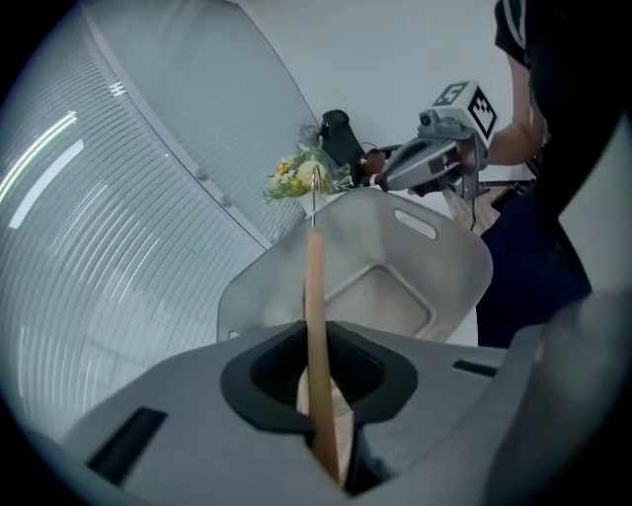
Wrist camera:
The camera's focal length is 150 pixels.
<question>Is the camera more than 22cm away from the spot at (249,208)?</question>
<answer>yes</answer>
